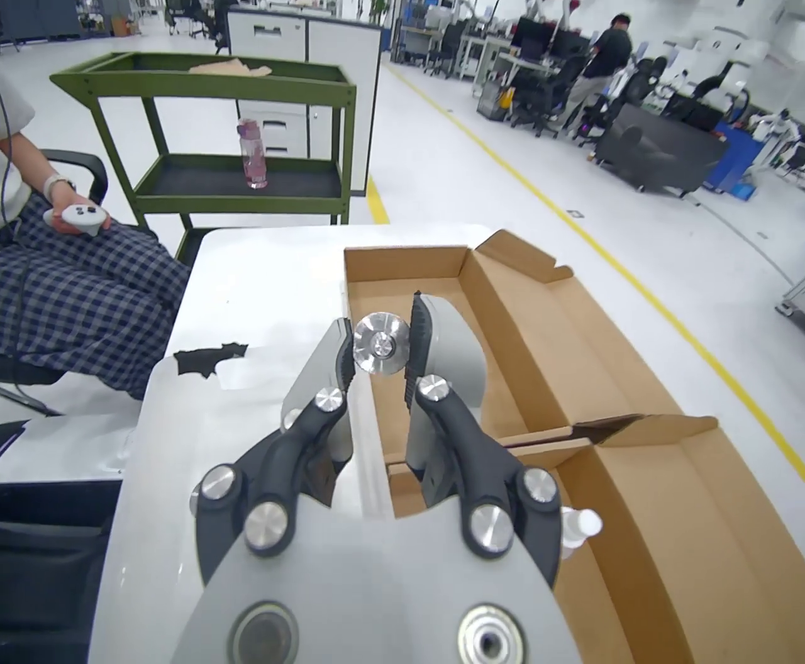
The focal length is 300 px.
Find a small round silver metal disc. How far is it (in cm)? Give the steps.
Location: (381, 344)
Opposite edges: (381, 312), (381, 373)
Apparent size = 373 − 312 = 61 px
Actual size ≈ 2.7 cm
Distance from the camera = focal length × actual size ÷ apparent size = 300 × 2.7 ÷ 61 = 13.3 cm
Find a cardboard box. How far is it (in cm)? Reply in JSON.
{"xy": [694, 570], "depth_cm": 24.8}
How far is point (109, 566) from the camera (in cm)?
17.7
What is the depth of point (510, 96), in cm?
386.5
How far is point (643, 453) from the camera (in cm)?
33.2
